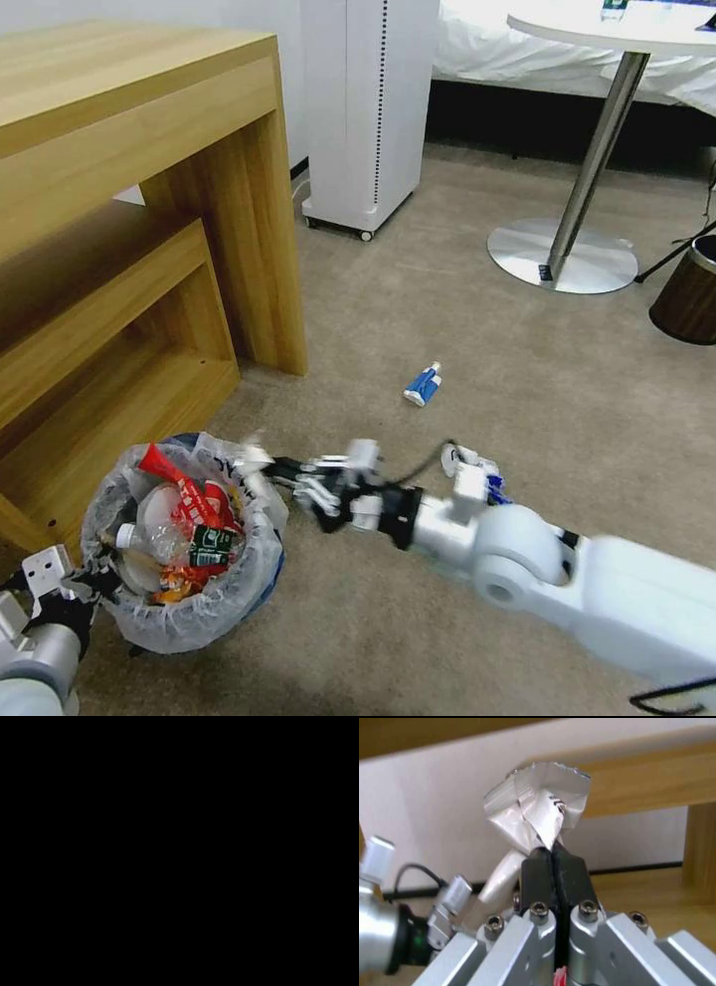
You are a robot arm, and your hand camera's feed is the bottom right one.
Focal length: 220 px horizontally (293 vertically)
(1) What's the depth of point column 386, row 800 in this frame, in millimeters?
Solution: Roughly 1024 mm from the viewpoint.
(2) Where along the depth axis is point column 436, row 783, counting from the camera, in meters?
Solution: It's about 0.980 m away.
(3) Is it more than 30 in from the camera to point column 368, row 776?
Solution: Yes
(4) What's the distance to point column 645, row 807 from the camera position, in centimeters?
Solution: 45.2 cm, roughly.
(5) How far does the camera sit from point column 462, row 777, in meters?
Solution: Roughly 0.962 m.
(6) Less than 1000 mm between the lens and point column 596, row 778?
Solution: Yes
